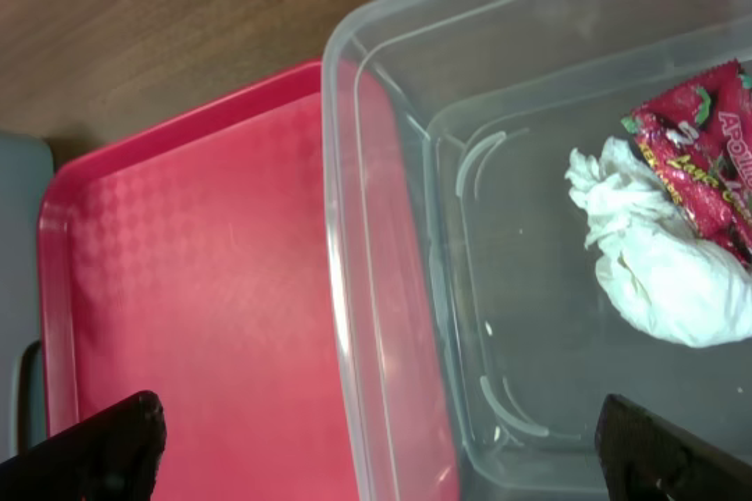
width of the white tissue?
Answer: roughly 1.5 inches
